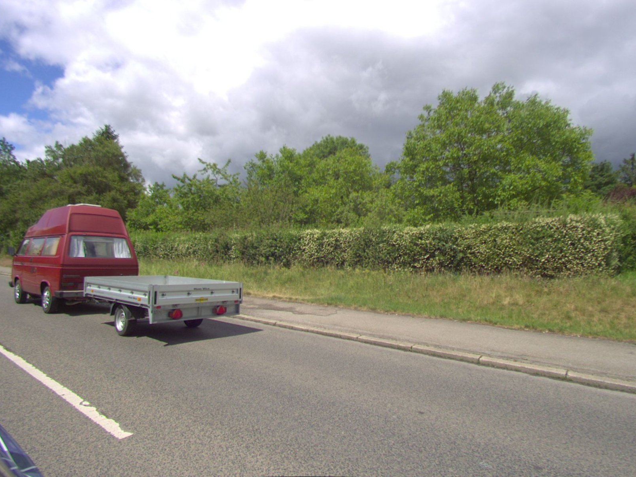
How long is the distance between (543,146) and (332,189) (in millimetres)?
10892

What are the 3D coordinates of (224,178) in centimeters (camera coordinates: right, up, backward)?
(-600, 376, -2540)

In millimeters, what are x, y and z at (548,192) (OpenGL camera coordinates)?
(10062, 1949, -17525)

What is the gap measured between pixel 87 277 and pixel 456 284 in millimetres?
9293

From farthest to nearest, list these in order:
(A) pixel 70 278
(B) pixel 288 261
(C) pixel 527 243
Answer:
(B) pixel 288 261 → (C) pixel 527 243 → (A) pixel 70 278

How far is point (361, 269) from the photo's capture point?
13578 mm

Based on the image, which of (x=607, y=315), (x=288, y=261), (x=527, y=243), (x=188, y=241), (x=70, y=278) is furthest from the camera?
(x=188, y=241)

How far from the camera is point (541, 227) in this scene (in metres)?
10.6

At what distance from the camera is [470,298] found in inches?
417

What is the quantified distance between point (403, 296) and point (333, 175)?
13575 millimetres

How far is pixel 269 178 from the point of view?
90.4 feet

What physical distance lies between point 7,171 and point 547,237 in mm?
71120

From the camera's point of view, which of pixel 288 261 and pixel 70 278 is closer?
pixel 70 278

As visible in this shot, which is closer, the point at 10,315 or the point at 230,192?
the point at 10,315

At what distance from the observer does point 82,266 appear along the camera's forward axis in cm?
770

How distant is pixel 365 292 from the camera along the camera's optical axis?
1222cm

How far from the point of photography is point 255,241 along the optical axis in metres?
17.3

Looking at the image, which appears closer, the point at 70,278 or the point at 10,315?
the point at 70,278

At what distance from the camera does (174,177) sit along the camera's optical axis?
23.6 metres

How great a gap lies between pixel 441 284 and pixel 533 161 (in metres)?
7.20

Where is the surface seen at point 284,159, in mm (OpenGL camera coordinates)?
(-2264, 5202, -26979)

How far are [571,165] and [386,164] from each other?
24.6ft

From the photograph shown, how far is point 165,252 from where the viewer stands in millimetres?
22095
